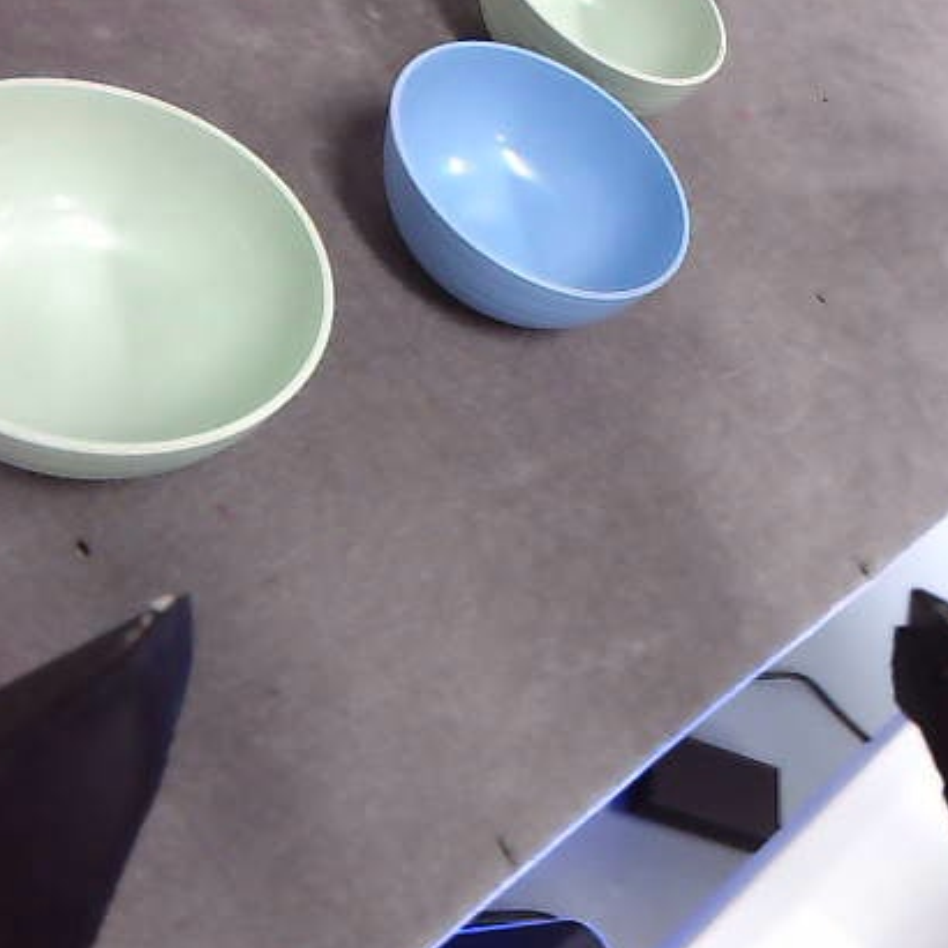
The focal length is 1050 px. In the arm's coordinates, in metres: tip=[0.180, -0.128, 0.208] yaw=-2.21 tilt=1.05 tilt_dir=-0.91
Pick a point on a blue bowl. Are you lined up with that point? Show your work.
Blue bowl: pixel (539, 202)
Where the gripper would land if lowered straight down: (223, 932)
Error right in the picture ≈ 0.088 m
Error up in the picture ≈ 0.321 m
Picture right, in the arm's axes = (cos(yaw), sin(yaw)) = (cos(-2.21), sin(-2.21)) = (-0.597, -0.803)
Picture up, in the arm's axes = (-sin(yaw), cos(yaw)) = (0.803, -0.597)
Move = error right × picture right + error up × picture up = 0.088 × (-0.597, -0.803) + 0.321 × (0.803, -0.597) = (0.205, -0.262) m
New position = tip + move = (0.180, -0.128) + (0.205, -0.262) = (0.385, -0.390) m
Length of the move = √(0.205² + (-0.262)²) = 0.333 m
Lined up (within 0.02 m)? 0.333 ≥ 0.02, so no
